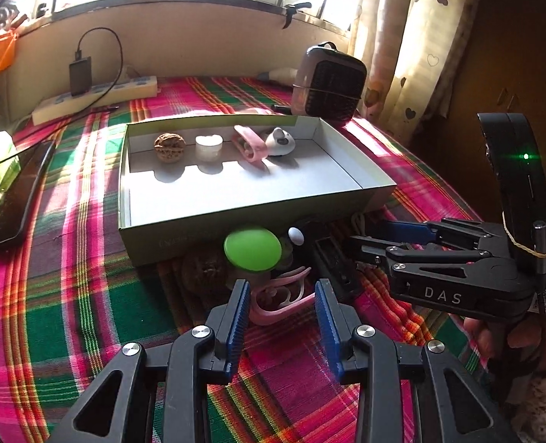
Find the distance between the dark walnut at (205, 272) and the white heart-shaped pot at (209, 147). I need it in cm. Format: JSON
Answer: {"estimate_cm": 13.9}
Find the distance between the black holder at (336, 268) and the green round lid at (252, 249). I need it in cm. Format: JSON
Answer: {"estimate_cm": 5.8}
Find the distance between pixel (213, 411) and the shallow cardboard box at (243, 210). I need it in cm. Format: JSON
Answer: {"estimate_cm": 11.7}
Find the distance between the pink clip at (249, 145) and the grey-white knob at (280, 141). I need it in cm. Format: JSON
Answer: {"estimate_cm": 4.1}
